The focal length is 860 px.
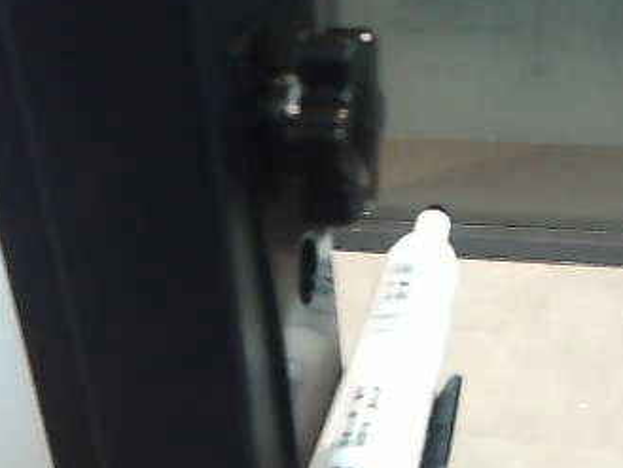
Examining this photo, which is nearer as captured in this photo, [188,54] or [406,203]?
[188,54]

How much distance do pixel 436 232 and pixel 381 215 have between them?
162.6cm

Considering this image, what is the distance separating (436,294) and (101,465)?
0.061m

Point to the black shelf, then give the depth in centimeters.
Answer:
[135,254], 9.2 centimeters

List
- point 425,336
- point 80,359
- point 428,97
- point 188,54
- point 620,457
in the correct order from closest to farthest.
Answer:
1. point 188,54
2. point 80,359
3. point 425,336
4. point 620,457
5. point 428,97

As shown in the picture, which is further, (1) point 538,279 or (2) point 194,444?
(1) point 538,279

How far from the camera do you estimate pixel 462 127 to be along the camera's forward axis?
1.677 meters

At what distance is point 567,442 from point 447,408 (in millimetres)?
1297

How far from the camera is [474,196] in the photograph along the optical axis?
1.736 m

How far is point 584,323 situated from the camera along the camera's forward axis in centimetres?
161.1

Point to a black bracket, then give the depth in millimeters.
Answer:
(324, 120), 89 millimeters

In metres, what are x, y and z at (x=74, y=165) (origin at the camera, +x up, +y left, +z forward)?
(0.007, 0.023, 0.089)

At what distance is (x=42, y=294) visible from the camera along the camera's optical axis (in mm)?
104

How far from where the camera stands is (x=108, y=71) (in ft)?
0.271

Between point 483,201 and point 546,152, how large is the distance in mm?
163

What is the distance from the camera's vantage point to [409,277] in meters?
0.145

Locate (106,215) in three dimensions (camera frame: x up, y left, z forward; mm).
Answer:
(2, 21, 90)

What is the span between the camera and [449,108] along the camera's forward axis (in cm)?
166.5

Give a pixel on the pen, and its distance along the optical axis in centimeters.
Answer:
(375, 406), 11.7 centimeters

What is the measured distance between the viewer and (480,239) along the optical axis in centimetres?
175.7
